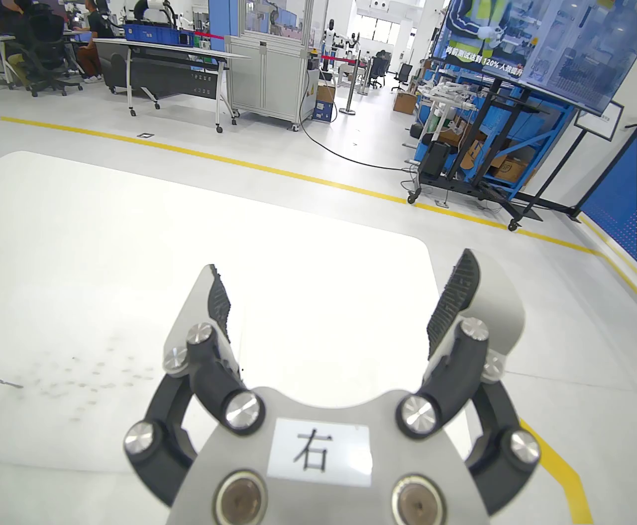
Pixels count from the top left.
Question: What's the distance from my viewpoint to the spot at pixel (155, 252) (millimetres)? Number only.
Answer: 368

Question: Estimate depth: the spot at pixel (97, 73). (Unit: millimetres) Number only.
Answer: 3422

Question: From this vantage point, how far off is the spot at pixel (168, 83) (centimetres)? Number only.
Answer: 255.4

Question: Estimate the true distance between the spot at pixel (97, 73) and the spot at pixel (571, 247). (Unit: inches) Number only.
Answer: 267.7

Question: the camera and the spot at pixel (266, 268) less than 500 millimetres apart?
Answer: yes

